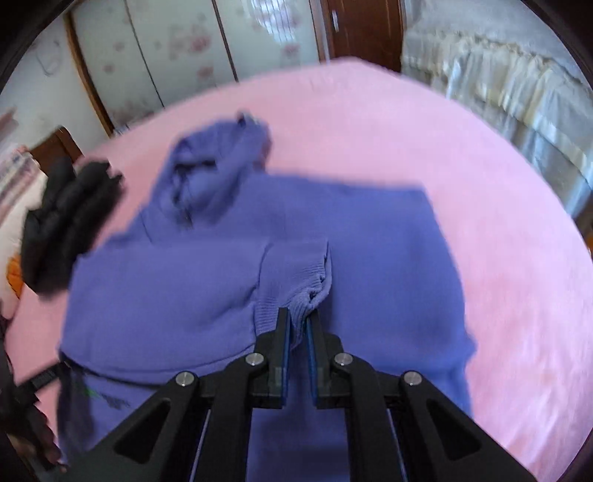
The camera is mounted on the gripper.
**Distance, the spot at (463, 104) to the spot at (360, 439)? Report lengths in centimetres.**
129.2

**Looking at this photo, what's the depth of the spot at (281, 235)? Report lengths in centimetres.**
20.6

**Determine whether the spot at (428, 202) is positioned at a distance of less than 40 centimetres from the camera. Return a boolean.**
true

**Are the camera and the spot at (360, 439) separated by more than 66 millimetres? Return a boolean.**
false

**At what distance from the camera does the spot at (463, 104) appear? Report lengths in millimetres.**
693

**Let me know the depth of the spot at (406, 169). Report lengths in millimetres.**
253

